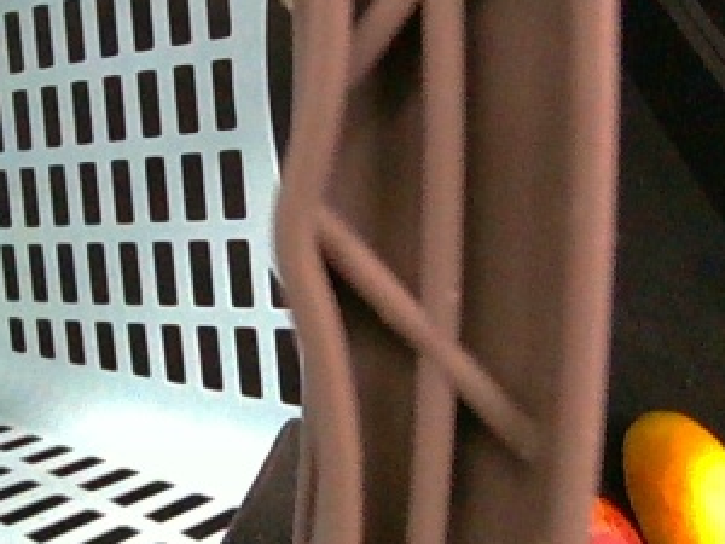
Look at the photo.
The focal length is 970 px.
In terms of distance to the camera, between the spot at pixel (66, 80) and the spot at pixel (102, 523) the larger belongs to the spot at pixel (66, 80).
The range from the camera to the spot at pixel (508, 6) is 2.6 inches.
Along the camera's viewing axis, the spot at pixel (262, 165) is 10.6 inches out.
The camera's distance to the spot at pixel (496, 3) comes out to 2.6 inches.
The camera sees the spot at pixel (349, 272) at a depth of 2.6 inches.
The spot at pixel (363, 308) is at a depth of 2.7 inches.
